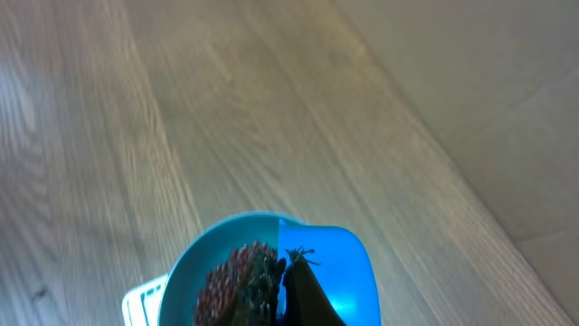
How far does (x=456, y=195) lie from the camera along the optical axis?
42.0cm

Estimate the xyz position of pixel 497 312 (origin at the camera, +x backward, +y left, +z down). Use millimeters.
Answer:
(-357, -258, 186)

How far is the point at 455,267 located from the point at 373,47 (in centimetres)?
37.6

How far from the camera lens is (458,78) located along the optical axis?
0.392m

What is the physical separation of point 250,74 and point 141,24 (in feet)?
0.715

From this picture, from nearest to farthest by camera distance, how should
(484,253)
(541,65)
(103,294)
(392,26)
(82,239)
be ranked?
1. (541,65)
2. (103,294)
3. (82,239)
4. (484,253)
5. (392,26)

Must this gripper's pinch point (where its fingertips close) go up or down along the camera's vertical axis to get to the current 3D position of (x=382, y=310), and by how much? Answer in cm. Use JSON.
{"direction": "down", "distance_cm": 14.2}

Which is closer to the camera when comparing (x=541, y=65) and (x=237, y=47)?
(x=541, y=65)

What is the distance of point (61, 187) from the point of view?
0.376 meters

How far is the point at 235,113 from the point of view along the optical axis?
44.6 centimetres

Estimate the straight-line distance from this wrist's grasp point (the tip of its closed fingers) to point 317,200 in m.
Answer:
0.307

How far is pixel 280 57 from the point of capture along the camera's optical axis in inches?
19.82

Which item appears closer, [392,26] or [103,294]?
[103,294]

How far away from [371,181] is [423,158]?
9.6 cm

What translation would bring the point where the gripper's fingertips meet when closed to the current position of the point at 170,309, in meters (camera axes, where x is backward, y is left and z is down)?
(-0.161, 0.102, 0.095)

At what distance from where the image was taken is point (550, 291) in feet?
1.227

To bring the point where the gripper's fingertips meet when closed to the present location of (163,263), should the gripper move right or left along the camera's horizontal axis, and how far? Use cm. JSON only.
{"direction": "left", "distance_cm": 14.7}

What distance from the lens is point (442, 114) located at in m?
0.435

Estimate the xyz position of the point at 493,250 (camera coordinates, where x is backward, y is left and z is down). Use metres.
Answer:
(-0.390, -0.277, 0.119)

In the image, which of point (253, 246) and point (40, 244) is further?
point (40, 244)

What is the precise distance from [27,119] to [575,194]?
69.5cm

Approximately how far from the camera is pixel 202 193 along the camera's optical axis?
38.8 cm

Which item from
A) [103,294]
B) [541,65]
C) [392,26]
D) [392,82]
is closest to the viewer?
[541,65]

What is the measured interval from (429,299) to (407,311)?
33mm

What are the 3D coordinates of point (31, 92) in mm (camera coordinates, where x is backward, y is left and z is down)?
(-433, 382, -103)

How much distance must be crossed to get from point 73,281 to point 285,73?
40.3cm

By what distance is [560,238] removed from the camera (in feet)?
1.127
